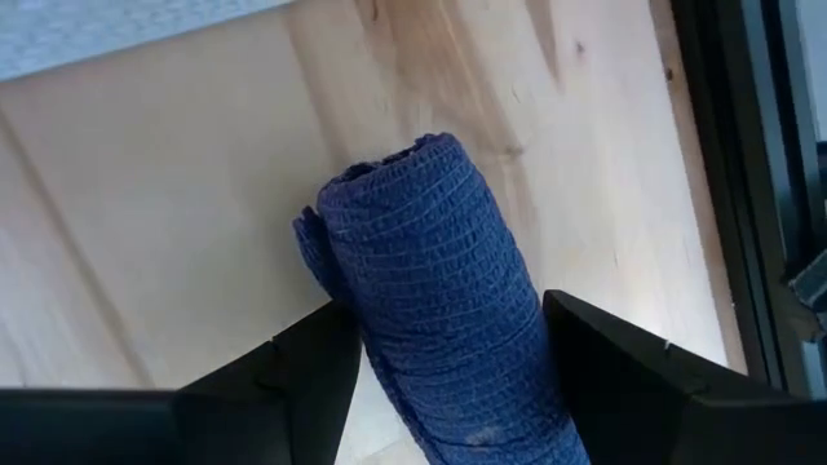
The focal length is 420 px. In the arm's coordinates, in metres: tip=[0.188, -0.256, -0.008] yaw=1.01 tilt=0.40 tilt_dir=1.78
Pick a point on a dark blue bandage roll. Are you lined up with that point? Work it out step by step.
Dark blue bandage roll: pixel (427, 284)
Spot straight below the gripper: (455, 307)
Gap right in the picture ≈ -0.015 m
Gap up in the picture ≈ 0.011 m
Picture right, in the arm's axes = (cos(yaw), sin(yaw)) = (cos(1.01), sin(1.01)) = (0.532, 0.847)
Picture up, in the arm's axes = (-sin(yaw), cos(yaw)) = (-0.847, 0.532)
Move = gap right · picture right + gap up · picture up = -0.015 · (0.532, 0.847) + 0.011 · (-0.847, 0.532) = (-0.017, -0.007) m
New position = tip + move = (0.188, -0.256) + (-0.017, -0.007) = (0.171, -0.263) m
Distance to move = √((-0.017)² + (-0.007)²) = 0.018 m
Lined up (within 0.02 m)? 0.018 < 0.02, so yes
